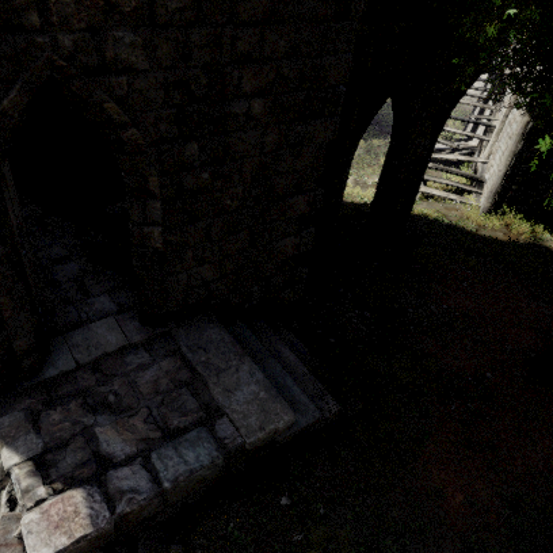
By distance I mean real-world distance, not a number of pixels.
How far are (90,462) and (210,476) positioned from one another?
1503 millimetres

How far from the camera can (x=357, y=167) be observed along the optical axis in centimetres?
1807

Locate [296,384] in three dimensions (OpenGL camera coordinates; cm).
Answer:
(26, -167, -686)

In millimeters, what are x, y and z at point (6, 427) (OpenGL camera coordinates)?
(-3480, -1941, -5276)

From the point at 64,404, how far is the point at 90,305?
1.94 meters

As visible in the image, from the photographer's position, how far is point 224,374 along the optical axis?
6389 mm

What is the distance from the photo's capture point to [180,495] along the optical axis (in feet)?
17.5

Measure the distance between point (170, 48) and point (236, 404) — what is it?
453cm

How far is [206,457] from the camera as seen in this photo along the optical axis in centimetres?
535

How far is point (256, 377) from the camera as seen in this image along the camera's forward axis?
21.1ft

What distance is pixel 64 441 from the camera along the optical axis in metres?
5.28

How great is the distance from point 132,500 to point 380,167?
16338mm

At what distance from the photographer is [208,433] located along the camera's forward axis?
18.4 ft

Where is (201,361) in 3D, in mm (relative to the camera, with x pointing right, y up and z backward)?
(-1170, -1281, -6509)

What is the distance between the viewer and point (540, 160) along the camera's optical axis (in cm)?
1321

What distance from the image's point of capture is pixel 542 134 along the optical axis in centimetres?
1282

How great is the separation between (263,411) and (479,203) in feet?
40.2
